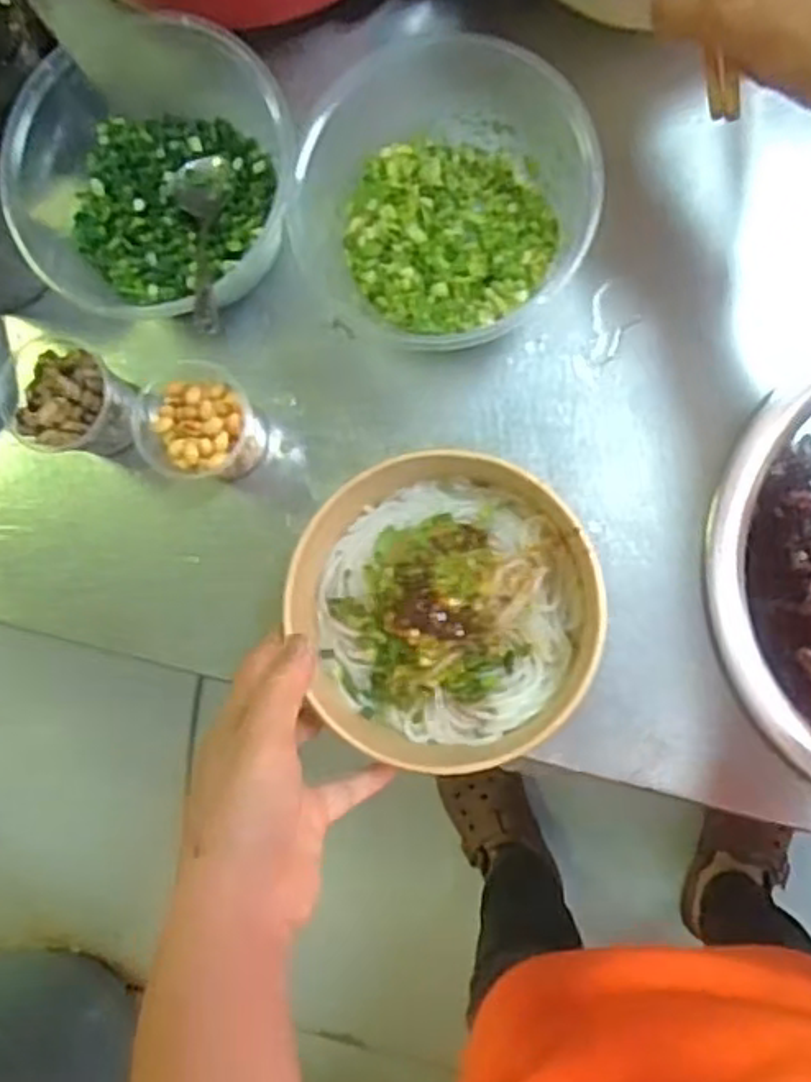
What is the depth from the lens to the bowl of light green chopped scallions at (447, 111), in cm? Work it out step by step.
Opposite edges: (447, 30), (447, 353)
True size across the view: about 15.6 cm
Size in the image = 353 - 30 = 323 px
Focal length: about 930 px
Distance = focal length * true size / size in the image = 930 * 15.6 / 323 = 44.9 cm
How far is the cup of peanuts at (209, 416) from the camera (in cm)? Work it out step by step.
Opposite edges: (134, 431), (268, 431)
True size across the view: about 7.0 cm
Size in the image = 268 - 134 = 134 px
Distance = focal length * true size / size in the image = 930 * 7.0 / 134 = 48.6 cm
